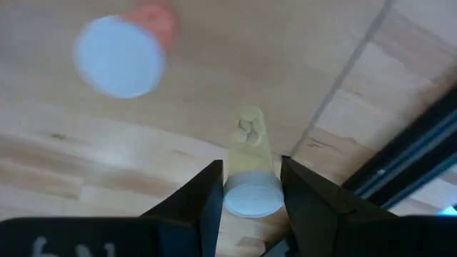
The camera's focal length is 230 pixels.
Does aligning the hand with the shelf board at (178,149) involve moving right? -> no
How far is the pale bottle at (249,143) from where the fingertips are in mm? Just the number. -> 13
Would you say the end effector should go up or down, in its camera view, to point directly at the pinkish-red bottle at (122,53)? -> up
Is the pinkish-red bottle at (122,53) located on the left relative to the gripper in this image? -> yes
Going 230 mm along the direction the fingers point: short of the shelf board at (178,149) still? -> no
